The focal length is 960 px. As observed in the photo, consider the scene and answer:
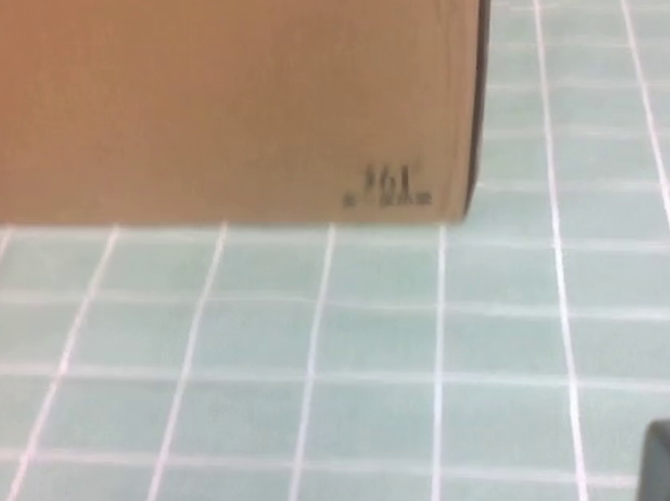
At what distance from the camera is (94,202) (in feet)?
1.318

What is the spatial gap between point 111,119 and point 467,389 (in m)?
0.167

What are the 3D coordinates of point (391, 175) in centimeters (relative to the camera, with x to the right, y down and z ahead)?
(2.2, -2.9, 37.2)

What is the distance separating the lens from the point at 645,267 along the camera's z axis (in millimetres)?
364

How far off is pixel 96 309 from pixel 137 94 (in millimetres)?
83

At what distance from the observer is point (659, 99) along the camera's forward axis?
45.4 cm

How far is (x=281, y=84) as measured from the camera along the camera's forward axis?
34.7cm

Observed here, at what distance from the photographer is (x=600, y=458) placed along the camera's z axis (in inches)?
11.68

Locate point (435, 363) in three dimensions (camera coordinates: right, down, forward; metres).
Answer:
(0.035, 0.040, 0.333)

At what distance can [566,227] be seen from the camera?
38.6 centimetres

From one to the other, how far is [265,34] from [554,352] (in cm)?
14.8

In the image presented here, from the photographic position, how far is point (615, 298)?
351mm

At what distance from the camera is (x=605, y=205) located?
15.56 inches

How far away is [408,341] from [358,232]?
0.218 ft

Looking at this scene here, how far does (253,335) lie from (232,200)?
0.066 meters

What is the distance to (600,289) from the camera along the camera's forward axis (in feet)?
1.167

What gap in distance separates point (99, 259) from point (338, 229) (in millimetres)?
98

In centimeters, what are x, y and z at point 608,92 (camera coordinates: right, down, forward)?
(13.0, -7.4, 46.2)
